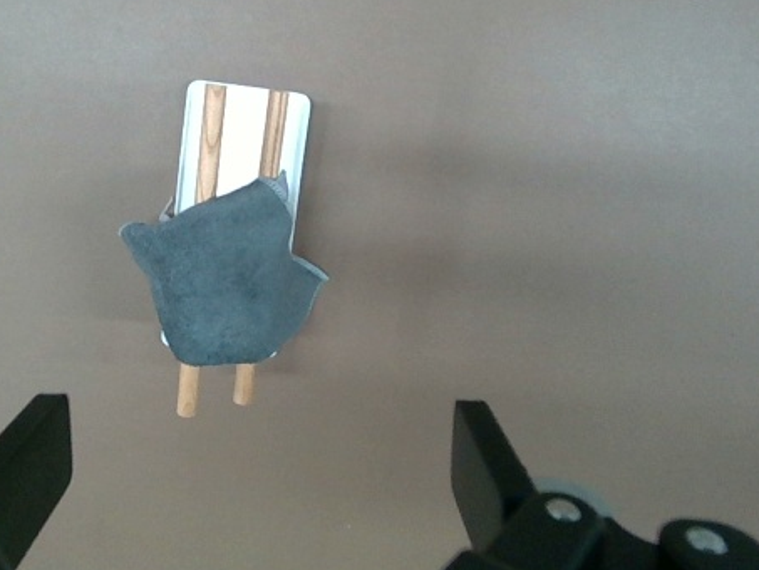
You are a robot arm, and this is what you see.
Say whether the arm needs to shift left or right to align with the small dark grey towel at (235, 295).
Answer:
I'd say left.
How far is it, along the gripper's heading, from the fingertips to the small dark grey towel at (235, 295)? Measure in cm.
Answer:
Approximately 29.5 centimetres.
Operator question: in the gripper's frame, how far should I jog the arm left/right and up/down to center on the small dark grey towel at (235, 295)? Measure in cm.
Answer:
You'd move 4.0 centimetres left and 3.9 centimetres down.
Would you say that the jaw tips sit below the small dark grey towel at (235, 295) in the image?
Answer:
Yes.
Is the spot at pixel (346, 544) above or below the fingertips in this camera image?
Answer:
The spot at pixel (346, 544) appears below the fingertips in the camera image.
